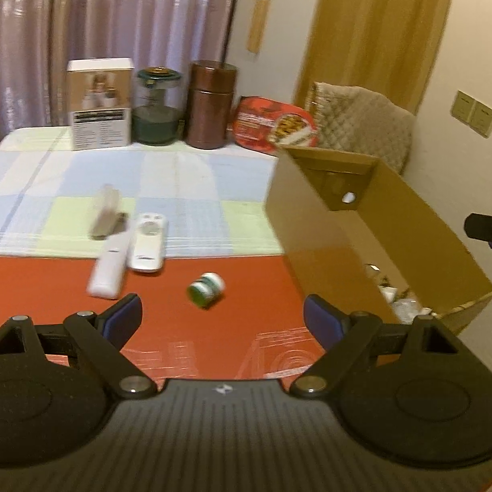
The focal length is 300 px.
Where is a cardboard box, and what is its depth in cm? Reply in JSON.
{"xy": [98, 88], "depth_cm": 52.3}
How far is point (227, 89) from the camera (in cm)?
61.3
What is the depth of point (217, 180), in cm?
58.7
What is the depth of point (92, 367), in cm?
6.7
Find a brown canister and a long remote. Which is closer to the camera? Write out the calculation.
Brown canister: pixel (212, 84), depth ≈ 59.7 cm
Long remote: pixel (147, 251), depth ≈ 39.7 cm
Depths: 39.7 < 59.7
Closer: long remote
